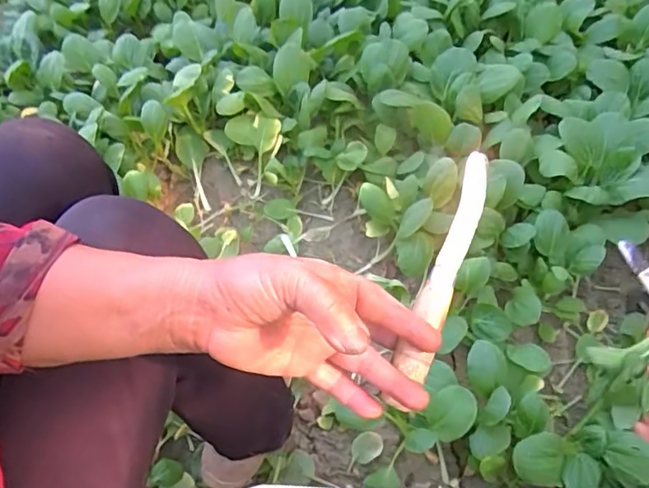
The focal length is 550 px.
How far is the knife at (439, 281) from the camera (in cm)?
36.7
